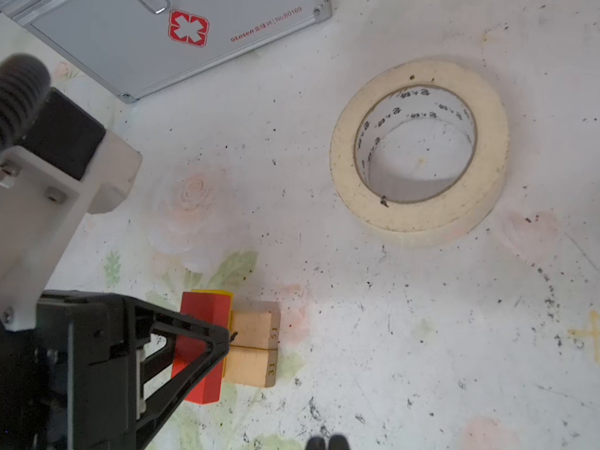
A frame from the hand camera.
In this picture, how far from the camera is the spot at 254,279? It's about 12.0 inches away.
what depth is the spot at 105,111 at 18.1 inches from the camera.
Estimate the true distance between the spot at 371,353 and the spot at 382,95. About 6.6 inches, straight-line.
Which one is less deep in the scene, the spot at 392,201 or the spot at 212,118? Going with the spot at 392,201.
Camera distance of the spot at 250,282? Around 12.0 inches.
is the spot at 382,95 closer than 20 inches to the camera Yep
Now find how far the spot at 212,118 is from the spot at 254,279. 6.6 inches
